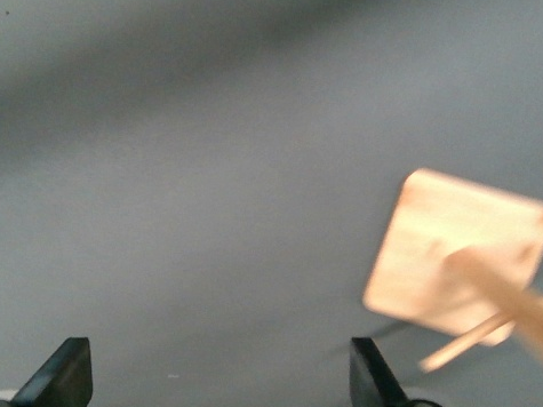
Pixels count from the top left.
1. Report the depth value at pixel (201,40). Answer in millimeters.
About 475 mm.
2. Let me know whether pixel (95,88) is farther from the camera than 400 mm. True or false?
True.
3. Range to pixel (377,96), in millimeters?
About 479 mm.
